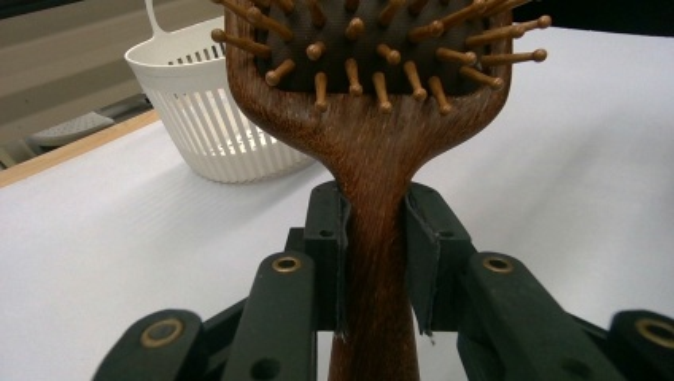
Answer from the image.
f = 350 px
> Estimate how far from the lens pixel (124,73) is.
Close to 48 inches.
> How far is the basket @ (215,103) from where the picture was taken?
Around 9 inches.
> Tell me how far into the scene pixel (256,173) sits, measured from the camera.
It's 11 inches away.
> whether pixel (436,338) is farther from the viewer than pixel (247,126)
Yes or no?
no
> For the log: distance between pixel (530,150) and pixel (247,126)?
Approximately 8 inches.
